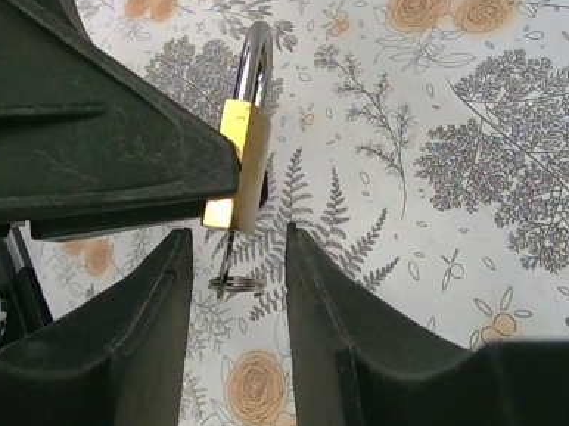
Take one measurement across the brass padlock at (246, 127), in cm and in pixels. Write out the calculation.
Real size ≈ 5.5 cm
Endpoints: (228, 230), (265, 24)
Size in the image = √((265 - 228)² + (230 - 24)²) = 209 px
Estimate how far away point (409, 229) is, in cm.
29.2
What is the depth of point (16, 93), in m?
0.139
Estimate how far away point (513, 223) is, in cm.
26.3
